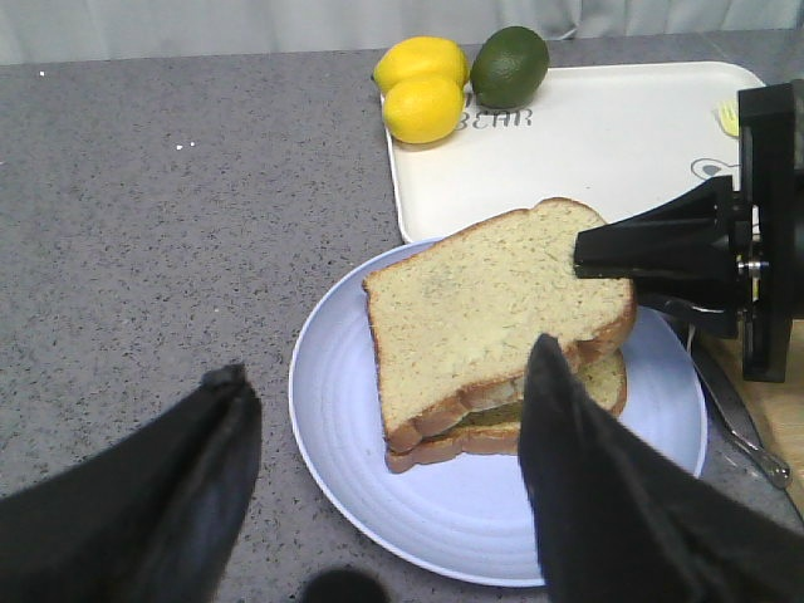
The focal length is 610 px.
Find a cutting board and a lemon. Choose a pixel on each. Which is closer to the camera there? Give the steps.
Cutting board: pixel (774, 405), depth ≈ 34.2 cm
Lemon: pixel (422, 107), depth ≈ 51.3 cm
Compare the depths: 34.2 < 51.3
Answer: cutting board
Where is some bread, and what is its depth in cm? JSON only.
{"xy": [459, 310], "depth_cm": 32.6}
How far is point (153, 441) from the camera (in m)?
0.08
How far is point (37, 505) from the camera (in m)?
0.07
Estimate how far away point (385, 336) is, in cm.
32.6
